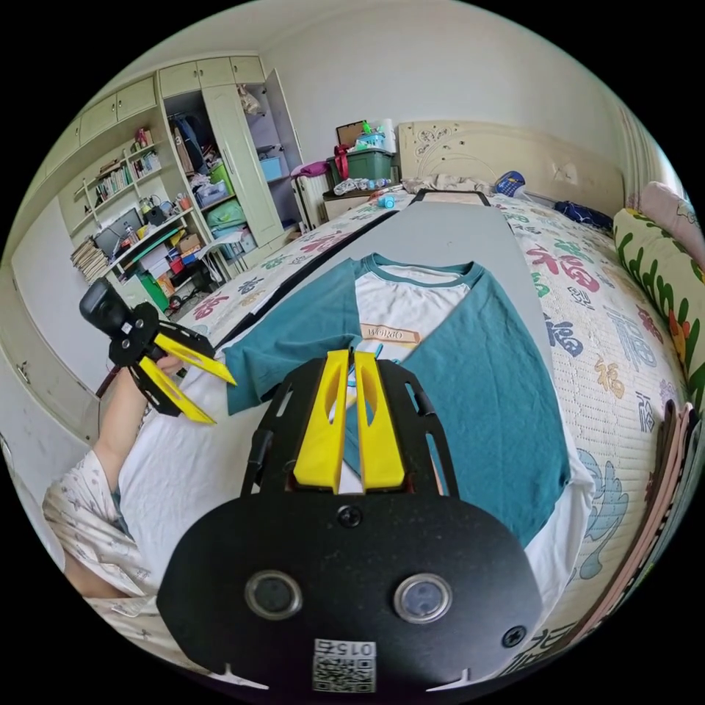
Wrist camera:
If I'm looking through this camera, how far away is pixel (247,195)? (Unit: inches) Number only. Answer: 68.4
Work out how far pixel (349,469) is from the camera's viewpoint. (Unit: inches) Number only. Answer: 6.7
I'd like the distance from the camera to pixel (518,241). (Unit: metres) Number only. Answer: 0.438
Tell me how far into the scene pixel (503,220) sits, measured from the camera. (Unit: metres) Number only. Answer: 0.581
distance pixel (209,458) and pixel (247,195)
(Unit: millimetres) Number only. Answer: 2652
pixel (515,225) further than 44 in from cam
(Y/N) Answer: N
